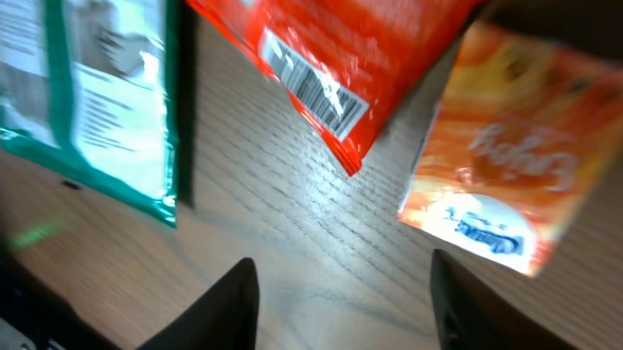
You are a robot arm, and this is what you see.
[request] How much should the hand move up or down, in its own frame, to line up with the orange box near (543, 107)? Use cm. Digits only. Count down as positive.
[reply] -4.1
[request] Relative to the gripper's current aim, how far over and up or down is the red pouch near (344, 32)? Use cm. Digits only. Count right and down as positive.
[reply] [0.3, -6.2]
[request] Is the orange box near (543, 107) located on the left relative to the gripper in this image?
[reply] no
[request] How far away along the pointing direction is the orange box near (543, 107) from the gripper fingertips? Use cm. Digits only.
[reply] 3.3
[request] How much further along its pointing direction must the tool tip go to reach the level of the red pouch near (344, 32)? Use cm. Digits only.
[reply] 4.7
